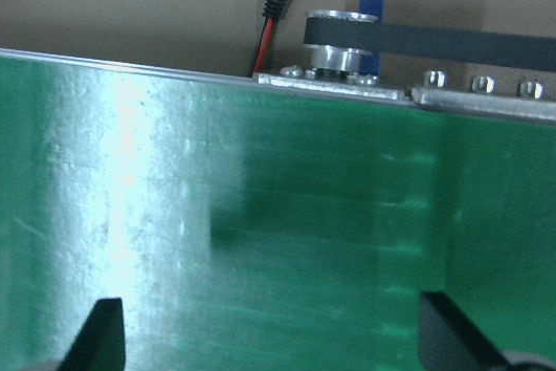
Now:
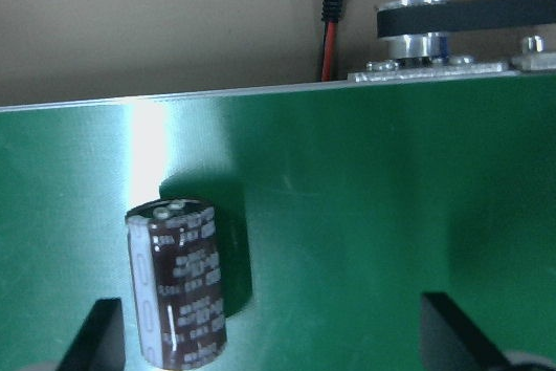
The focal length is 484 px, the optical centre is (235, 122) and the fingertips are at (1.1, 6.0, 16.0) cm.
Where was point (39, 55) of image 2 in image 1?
out of view
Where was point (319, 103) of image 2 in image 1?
[220, 96]
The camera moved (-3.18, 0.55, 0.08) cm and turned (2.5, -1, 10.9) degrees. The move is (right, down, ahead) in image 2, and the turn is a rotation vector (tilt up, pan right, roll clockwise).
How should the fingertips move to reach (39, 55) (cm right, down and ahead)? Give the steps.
Match in image 1: out of view, so can't triangulate
Depth by eye ≈ 26.1 cm
Right of the camera = (x - centre x) × depth / focal length = (39 - 235) × 26.1 / 484 = -10.6 cm
Down from the camera = (y - centre y) × depth / focal length = (55 - 122) × 26.1 / 484 = -3.6 cm
Offset = (right, down, depth) - fingertips = (-10.6, -3.6, 26.1) - (1.1, 6.0, 16.0) = (-11.7, -9.6, 10.1) cm
Would the fingertips close on that exact spot? no
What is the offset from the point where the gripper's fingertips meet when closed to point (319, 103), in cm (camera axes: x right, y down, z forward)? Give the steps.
Match in image 1: (220, 96)
Lens distortion: small
Without the rotation = (220, 96) rotated by (-2.5, 1, -10.9) degrees = (226, 120)
Shift in x = 226 - 319 = -93 px
Pixels from centre = 226 - 235 = -9 px
Depth = (focal length × move right - pixels from centre × move ahead) / shift = (484 × (-3.18) - (-9) × 0.08) / (-93) = (-1539.12 - (-0.72)) / (-93) = -1538.4 / (-93) = 16.5 cm
Right of the camera = (x - centre x) × depth / focal length = (319 - 235) × 16.5 / 484 = 2.9 cm
Down from the camera = (y - centre y) × depth / focal length = (103 - 122) × 16.5 / 484 = -0.6 cm
Offset = (right, down, depth) - fingertips = (2.9, -0.6, 16.5) - (1.1, 6.0, 16.0) = (1.8, -6.6, 0.5) cm
Would the fingertips close on that exact spot? no
